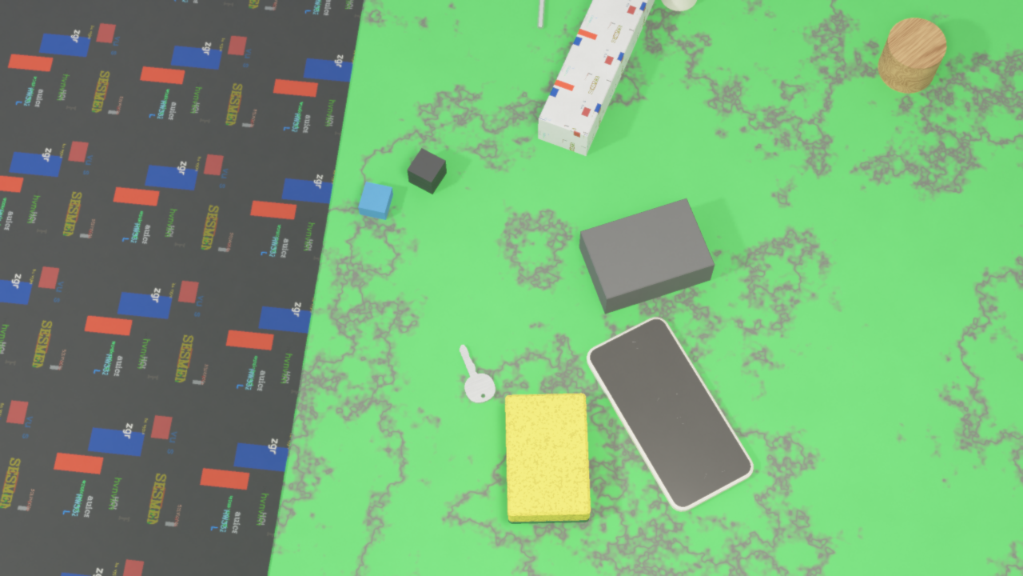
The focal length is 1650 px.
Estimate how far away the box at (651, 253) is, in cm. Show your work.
Physical size ≈ 9.8 cm
Edges: (589, 273), (702, 237)
Apparent size = √((702 − 589)² + (273 − 237)²) = 119 px
Depth = focal length × physical size / apparent size = 1650 × 9.8 / 119 = 135.9 cm
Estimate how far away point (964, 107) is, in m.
1.447
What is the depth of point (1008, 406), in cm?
134.3
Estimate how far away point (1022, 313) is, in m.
1.374
